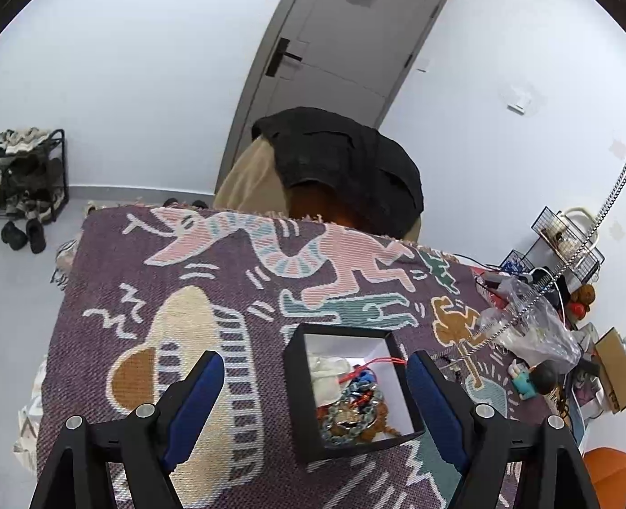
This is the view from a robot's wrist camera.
1. Estimate depth: the patterned blanket at (177,281).
Options: 0.21 meters | 0.29 meters
0.29 meters
2. the depth at the crumpled plastic bag at (531,326)?
Options: 0.42 meters | 0.85 meters
0.42 meters
3. Find the distance between pixel (112,161) and the camera.
Options: 1.26 meters | 2.69 meters
1.26 meters
4. Give the depth of pixel (336,225) relative to the camera.
Options: 0.46 meters | 0.23 meters
0.46 meters
